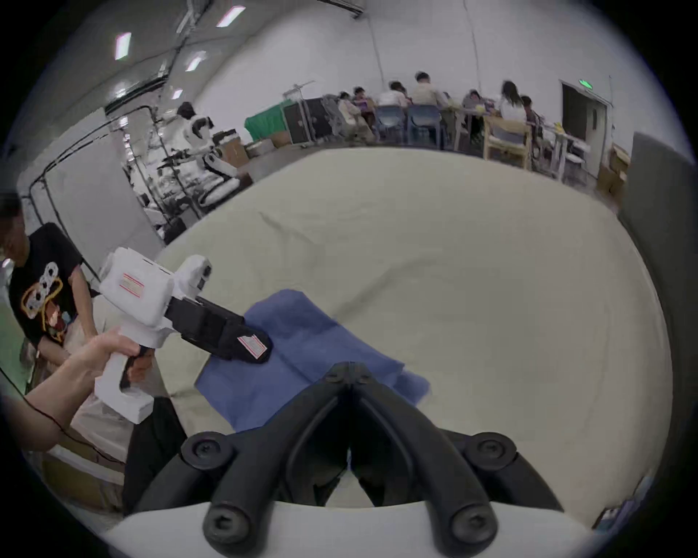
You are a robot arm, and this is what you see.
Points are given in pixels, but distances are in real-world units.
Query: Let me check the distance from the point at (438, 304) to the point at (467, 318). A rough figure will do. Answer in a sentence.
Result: The actual distance between the point at (438, 304) and the point at (467, 318) is close to 5 centimetres.
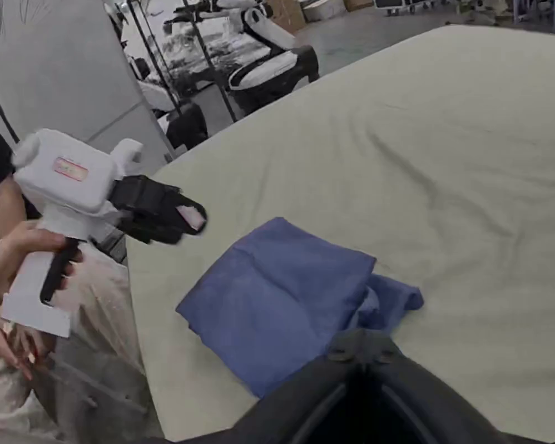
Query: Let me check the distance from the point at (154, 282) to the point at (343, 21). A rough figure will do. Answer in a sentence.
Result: The actual distance between the point at (154, 282) and the point at (343, 21) is close to 654 centimetres.
